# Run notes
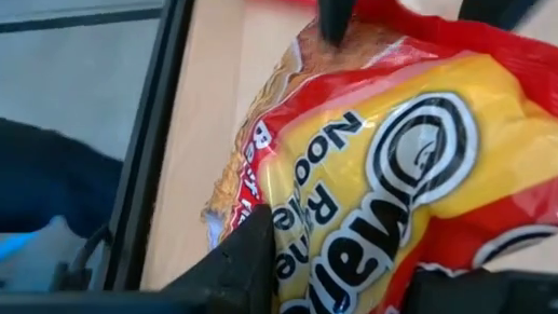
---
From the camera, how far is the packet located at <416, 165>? 7.6 cm
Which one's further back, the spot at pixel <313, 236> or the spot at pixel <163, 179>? the spot at pixel <163, 179>
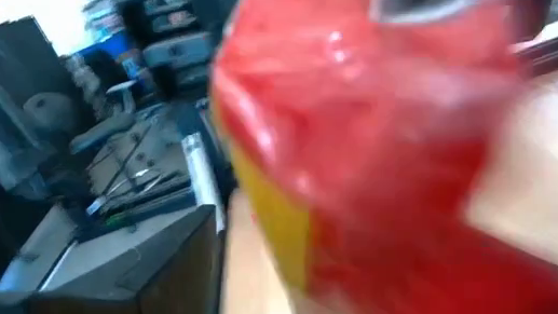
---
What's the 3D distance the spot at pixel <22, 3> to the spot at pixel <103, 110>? 103.1 cm
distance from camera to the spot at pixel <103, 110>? 328.0 cm
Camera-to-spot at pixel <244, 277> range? 37.5 cm
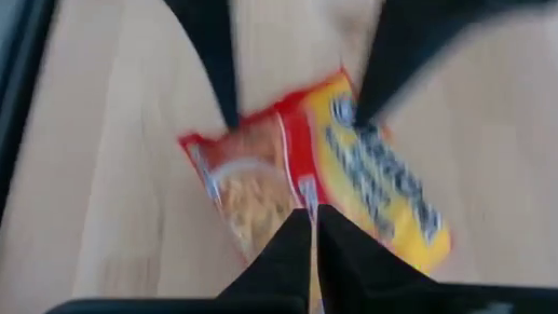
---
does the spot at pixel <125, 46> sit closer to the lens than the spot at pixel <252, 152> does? nope
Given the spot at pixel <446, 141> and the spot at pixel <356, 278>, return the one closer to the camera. the spot at pixel <356, 278>
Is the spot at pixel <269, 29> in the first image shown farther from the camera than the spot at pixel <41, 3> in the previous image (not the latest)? nope
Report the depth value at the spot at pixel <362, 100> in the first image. 8.9 cm
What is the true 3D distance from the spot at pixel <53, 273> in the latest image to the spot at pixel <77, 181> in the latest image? 5.3 cm
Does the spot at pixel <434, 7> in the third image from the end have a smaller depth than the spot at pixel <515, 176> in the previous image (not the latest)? yep
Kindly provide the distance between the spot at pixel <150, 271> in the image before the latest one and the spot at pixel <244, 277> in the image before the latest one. 33.0 cm
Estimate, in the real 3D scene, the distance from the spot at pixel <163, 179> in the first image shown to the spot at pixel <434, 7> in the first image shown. 22.6 cm
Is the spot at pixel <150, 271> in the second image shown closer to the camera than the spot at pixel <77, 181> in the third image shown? yep
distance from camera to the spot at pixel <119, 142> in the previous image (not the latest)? 376.6 cm
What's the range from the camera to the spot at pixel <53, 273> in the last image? 18.7 cm
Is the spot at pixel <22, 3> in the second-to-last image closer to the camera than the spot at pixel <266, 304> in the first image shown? nope
